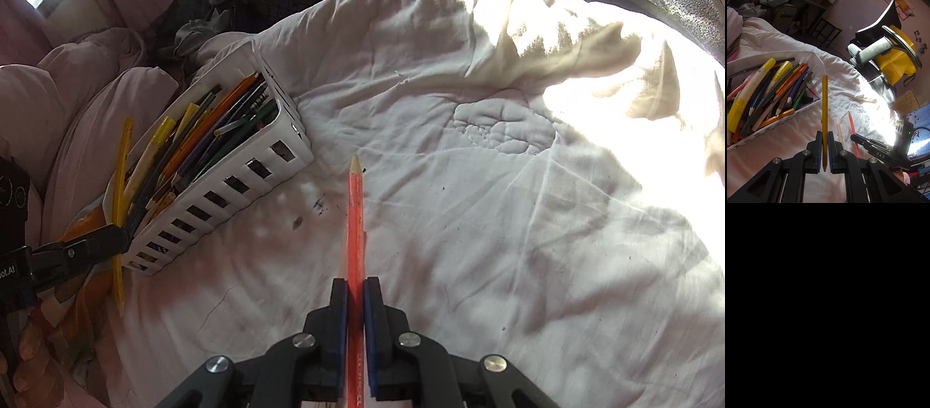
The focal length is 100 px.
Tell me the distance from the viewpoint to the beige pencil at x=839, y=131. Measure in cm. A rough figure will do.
Around 27cm.

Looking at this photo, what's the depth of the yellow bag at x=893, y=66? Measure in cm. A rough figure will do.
Around 45cm.

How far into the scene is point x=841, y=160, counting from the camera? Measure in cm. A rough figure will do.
Around 7cm.

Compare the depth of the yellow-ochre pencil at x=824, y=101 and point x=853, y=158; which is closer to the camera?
Point x=853, y=158.

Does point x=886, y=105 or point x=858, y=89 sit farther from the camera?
Point x=886, y=105.

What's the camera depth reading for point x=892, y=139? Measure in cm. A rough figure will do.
Around 43cm.

